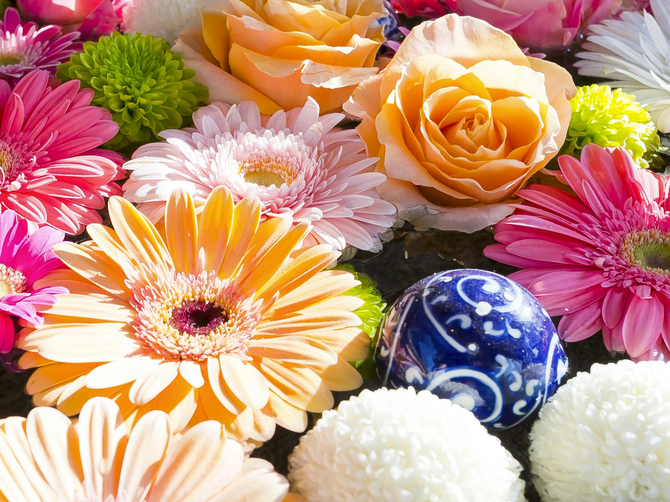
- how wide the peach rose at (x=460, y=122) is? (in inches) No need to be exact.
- I'd say 3in.
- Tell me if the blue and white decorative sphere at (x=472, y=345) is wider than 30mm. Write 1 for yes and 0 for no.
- 1
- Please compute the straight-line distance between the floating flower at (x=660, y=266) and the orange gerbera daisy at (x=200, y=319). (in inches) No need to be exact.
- About 6in apart.
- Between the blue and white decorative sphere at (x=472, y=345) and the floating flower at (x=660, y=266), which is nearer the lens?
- Should be the blue and white decorative sphere.
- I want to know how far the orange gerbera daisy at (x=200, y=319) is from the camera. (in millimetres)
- It's 398mm away.
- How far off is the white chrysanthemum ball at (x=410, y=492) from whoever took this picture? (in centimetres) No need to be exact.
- Approximately 33cm.
